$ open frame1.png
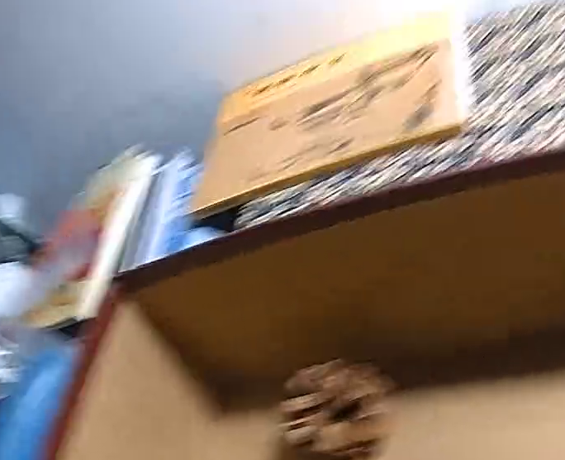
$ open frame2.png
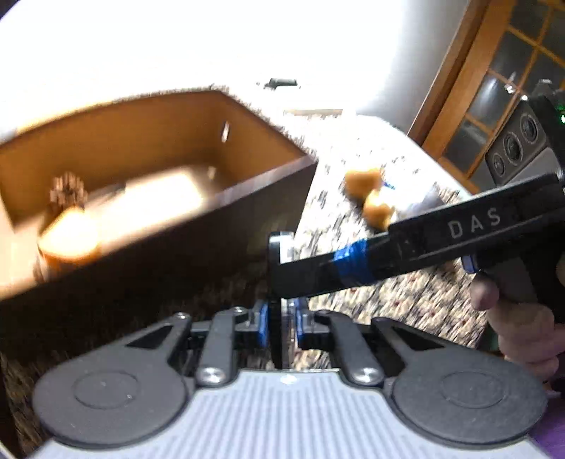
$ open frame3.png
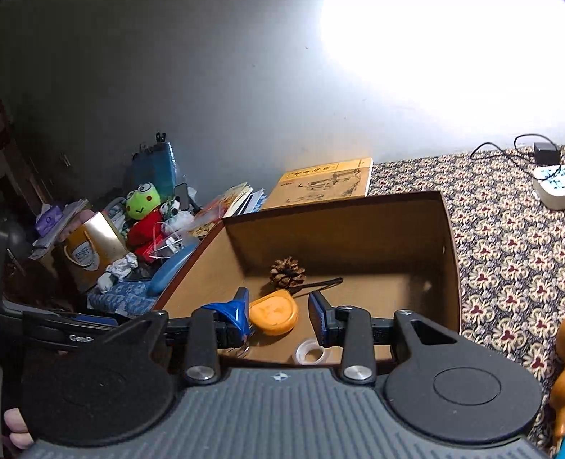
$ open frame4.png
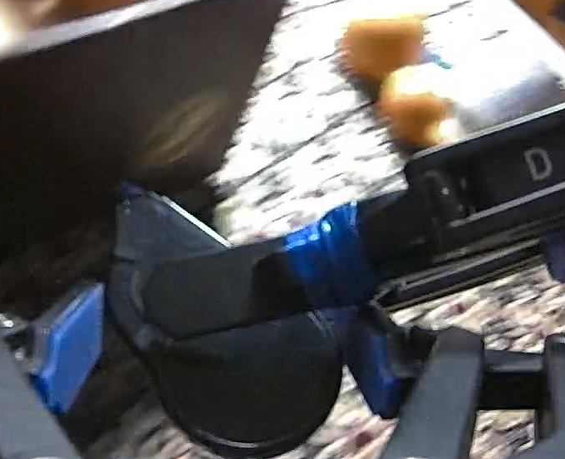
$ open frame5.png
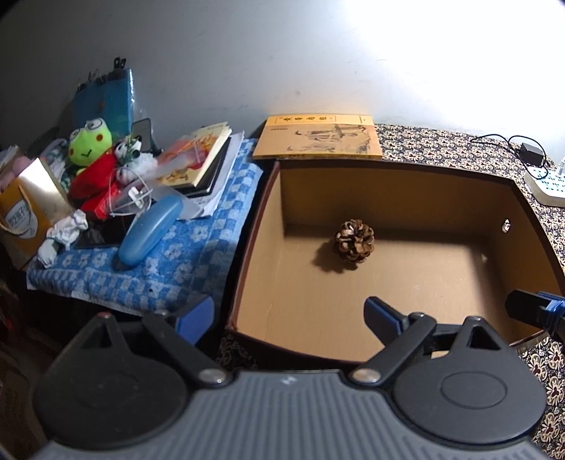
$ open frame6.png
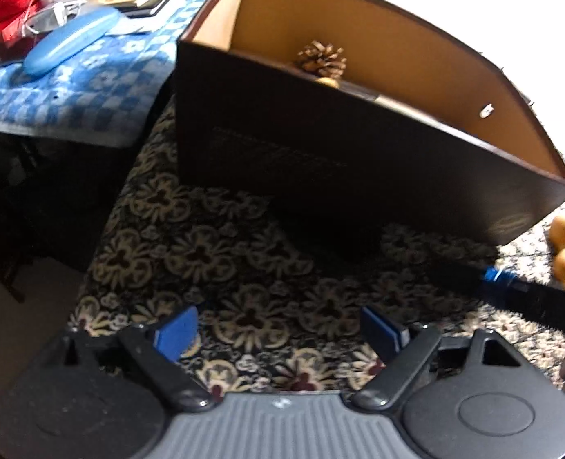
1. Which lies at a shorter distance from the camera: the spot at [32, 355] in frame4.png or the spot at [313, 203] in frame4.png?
The nearer one is the spot at [32, 355] in frame4.png.
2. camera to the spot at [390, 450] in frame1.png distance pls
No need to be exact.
Close to 28 centimeters.
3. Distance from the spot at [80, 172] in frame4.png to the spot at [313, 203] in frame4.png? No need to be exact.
roughly 13 centimeters
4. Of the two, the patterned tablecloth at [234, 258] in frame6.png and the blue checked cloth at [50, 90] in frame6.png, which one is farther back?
The blue checked cloth is the farther one.
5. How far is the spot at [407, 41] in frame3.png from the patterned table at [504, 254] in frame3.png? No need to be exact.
Approximately 46 centimeters.
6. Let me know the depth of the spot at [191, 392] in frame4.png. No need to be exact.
14 centimeters or so.
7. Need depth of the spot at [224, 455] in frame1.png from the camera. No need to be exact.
Depth: 33 centimeters.
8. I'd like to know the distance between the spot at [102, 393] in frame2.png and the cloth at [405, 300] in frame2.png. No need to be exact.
~29 centimeters
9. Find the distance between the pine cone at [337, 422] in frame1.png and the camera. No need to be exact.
Looks like 27 centimeters.
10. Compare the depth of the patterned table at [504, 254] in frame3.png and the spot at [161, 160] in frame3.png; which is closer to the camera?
Pretty sure it's the patterned table at [504, 254] in frame3.png.
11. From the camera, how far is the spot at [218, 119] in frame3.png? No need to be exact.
71 centimeters or so.
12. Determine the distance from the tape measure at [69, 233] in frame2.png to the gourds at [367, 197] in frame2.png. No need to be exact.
Best guess: 35 centimeters.
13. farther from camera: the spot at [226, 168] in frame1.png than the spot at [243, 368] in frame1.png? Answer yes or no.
yes
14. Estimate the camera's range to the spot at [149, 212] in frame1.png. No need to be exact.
The depth is 60 centimeters.
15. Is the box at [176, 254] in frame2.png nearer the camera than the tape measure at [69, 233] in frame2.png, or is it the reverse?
The box is closer to the camera.
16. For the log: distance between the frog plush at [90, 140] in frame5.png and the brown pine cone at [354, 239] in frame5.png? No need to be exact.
Roughly 63 centimeters in a straight line.
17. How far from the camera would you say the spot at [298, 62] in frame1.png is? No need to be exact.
Close to 60 centimeters.
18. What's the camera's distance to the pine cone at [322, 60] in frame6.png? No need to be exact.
That's 26 centimeters.
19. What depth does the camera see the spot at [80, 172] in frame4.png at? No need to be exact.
20 centimeters from the camera.
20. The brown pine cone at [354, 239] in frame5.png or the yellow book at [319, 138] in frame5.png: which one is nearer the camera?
the brown pine cone
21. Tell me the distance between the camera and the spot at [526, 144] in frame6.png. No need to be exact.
Around 24 centimeters.
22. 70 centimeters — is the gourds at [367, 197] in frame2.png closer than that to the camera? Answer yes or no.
yes
